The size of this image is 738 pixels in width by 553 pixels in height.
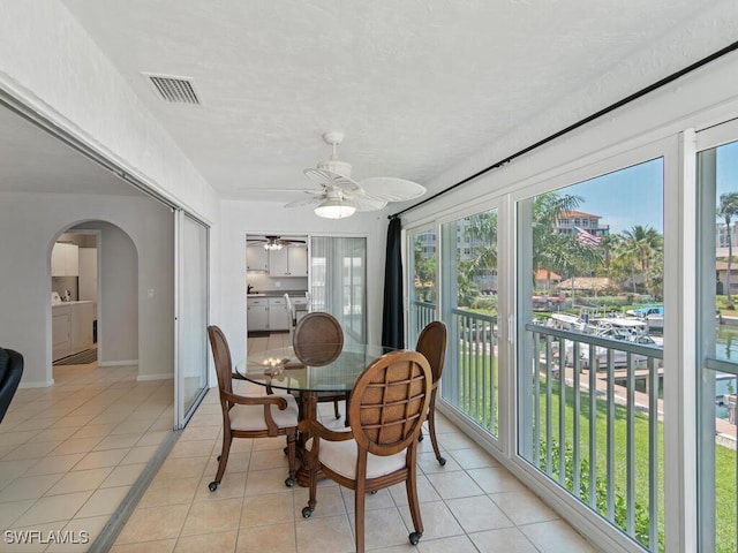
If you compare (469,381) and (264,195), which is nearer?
(469,381)

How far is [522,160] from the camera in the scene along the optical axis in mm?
2412

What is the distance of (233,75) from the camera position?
70.6 inches

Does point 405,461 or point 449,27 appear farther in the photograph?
point 405,461

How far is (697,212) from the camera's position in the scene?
4.78 feet

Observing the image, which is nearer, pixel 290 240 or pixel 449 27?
pixel 449 27

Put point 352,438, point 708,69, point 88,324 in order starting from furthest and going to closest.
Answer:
point 88,324 > point 352,438 > point 708,69

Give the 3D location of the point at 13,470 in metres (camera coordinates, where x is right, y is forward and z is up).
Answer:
(-2.43, 2.55, -1.33)

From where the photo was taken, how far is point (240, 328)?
4738mm

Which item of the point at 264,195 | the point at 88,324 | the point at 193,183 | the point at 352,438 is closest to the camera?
the point at 352,438

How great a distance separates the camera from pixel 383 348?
338 cm

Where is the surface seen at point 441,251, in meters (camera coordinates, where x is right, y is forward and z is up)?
(0.72, 3.74, 0.25)

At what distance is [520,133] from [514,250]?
2.53 ft

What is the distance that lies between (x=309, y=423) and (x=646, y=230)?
1.90 metres

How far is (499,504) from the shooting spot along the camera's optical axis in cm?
221

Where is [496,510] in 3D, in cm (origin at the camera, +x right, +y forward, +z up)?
(73, 214, -135)

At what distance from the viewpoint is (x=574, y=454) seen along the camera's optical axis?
2174mm

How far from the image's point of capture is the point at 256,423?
7.70ft

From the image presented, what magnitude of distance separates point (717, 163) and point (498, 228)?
4.45ft

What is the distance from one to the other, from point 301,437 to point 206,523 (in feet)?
2.33

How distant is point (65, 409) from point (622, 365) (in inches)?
186

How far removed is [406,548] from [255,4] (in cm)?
244

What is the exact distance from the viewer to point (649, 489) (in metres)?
1.72
